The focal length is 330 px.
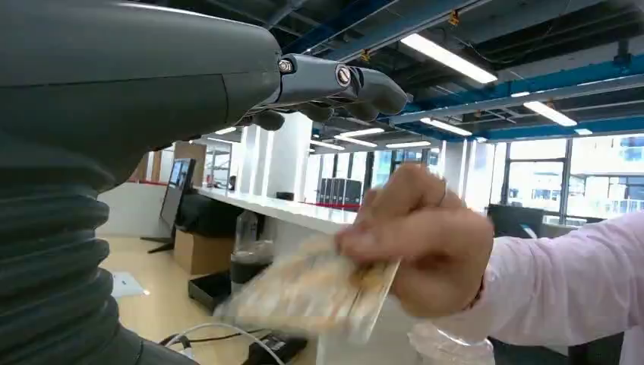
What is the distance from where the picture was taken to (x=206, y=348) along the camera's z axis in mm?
545

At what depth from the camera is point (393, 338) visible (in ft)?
1.274

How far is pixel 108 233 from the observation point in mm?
1308

